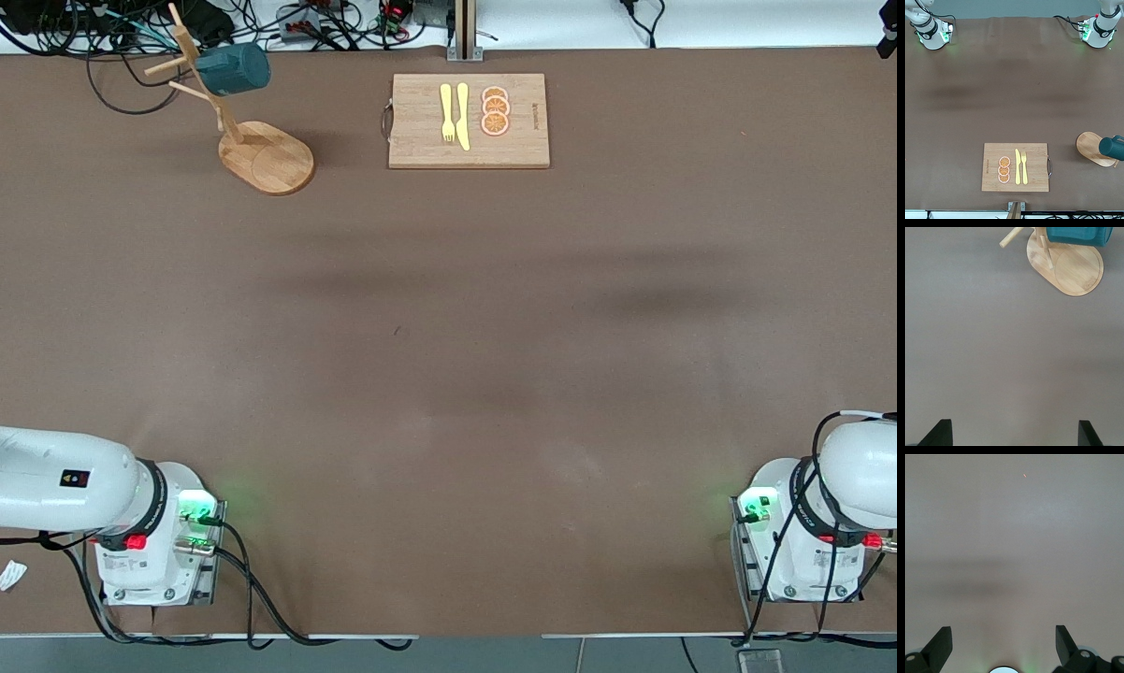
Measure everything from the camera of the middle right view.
> how much do we shift the wrist sideways to center the fingers on the cup at (1078, 231)
right 3.4 inches
> In the wrist image, what vertical offset does the cup at (1078, 231) have from the end effector's pointing axis?
up 9.0 inches
> After a 4 inches push forward along its pointing axis, is the end effector still shy of the cup at (1078, 231)?
yes
